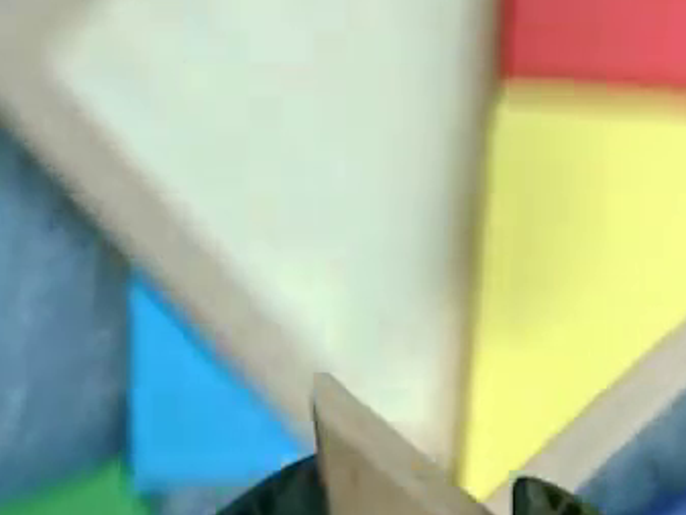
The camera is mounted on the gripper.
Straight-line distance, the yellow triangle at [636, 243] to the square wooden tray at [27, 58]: 0.103m.
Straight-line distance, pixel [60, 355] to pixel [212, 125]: 0.047m.
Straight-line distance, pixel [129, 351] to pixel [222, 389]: 0.017m.
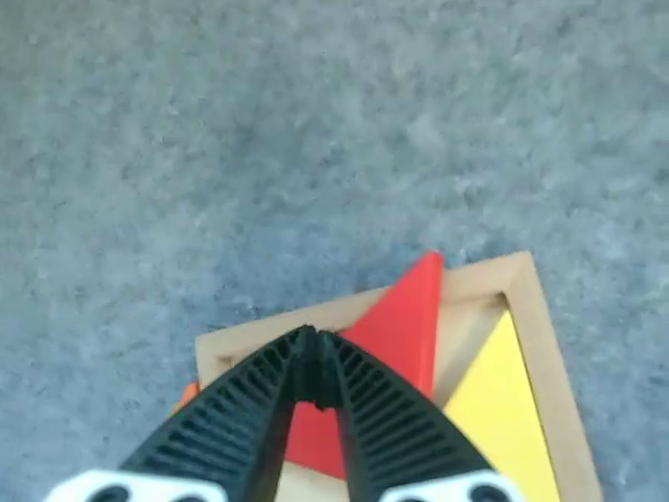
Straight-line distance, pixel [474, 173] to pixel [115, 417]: 0.174m.
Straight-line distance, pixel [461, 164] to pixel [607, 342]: 0.069m.
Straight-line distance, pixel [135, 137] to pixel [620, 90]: 0.194m.
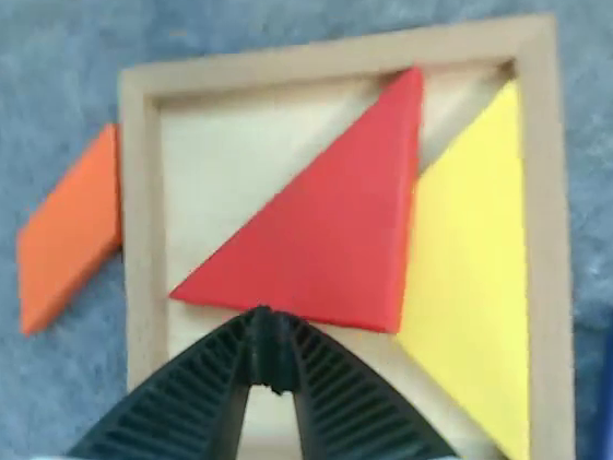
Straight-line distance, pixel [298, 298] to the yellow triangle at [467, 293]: 0.044m.
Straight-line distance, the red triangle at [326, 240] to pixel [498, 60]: 0.064m.
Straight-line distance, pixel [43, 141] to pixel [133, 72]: 0.044m.
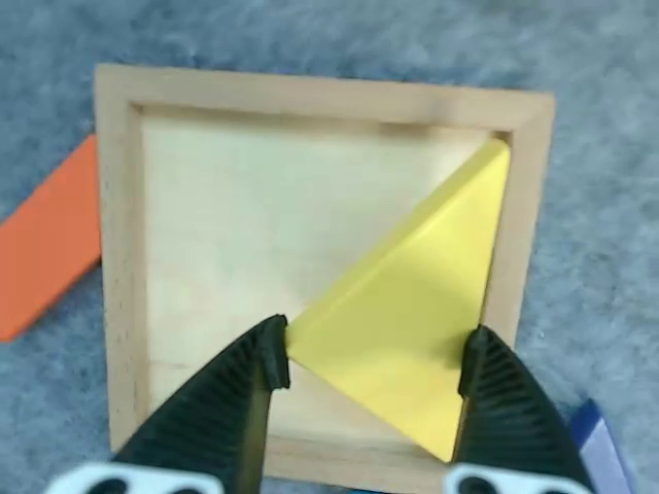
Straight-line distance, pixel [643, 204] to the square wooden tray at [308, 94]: 0.098m.
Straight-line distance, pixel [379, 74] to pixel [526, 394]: 0.089m.
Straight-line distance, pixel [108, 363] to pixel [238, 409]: 0.077m.
